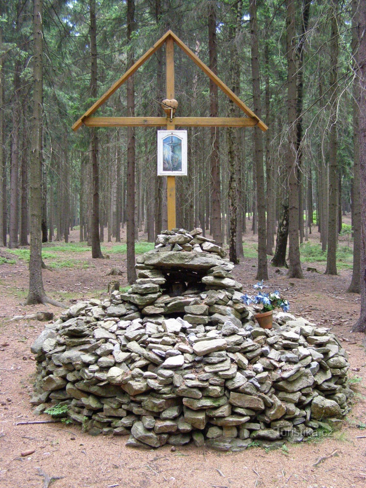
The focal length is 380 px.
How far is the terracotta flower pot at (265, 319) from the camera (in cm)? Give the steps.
Edge pixels: (269, 311), (269, 329)
Physical span ≈ 25.8 cm
Span in pixels = 329 - 311 = 18 px
Depth = focal length × physical span / span in pixels = 380 × 25.8 / 18 = 544.7 cm
